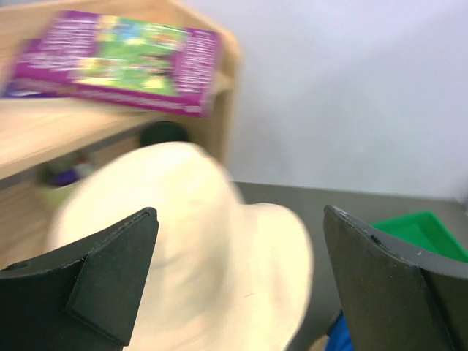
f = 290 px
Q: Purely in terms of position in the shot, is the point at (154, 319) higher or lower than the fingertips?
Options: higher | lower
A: lower
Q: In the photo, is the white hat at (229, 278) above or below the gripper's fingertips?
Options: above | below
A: below
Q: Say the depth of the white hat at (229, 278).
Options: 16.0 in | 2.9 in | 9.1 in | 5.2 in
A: 9.1 in
